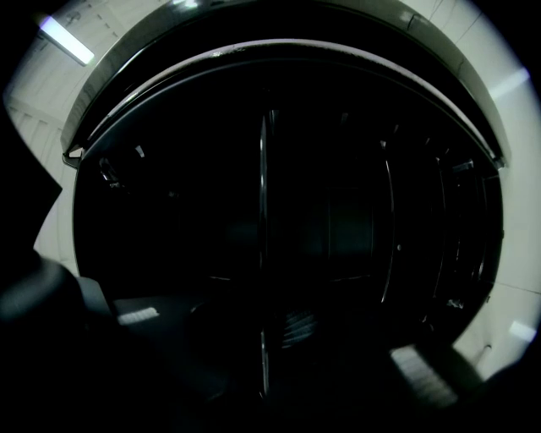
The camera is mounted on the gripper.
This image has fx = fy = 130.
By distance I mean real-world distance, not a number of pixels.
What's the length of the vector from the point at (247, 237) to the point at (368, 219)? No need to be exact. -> 363 millimeters or so.
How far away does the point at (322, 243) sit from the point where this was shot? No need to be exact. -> The point at (322, 243) sits about 338 millimeters away.
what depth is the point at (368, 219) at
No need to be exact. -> The camera is 326 millimeters from the point at (368, 219).
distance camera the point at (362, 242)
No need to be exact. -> The camera is 327 millimeters from the point at (362, 242).
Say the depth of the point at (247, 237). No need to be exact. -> The depth is 354 millimeters.
